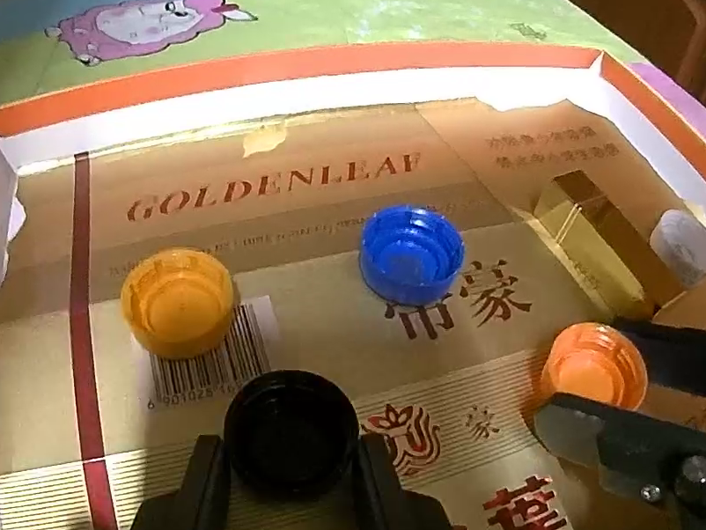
[request] If the black bottle cap at column 293, row 428 and the blue cap at column 412, row 252 traded places, would the blue cap at column 412, row 252 end up to the right or left of the black bottle cap at column 293, row 428?
1) left
2) right
[reply] 1) left
[request] To get the blue cap at column 412, row 252 sliding toward the black bottle cap at column 293, row 428, which side of it do I hit, right or left, camera view?
1) left
2) right
[reply] 2) right
[request] To slide the yellow-orange cap at column 179, row 300 toward the centre of the photo, which side of it should I push, left or right?
1) left
2) right
[reply] 1) left
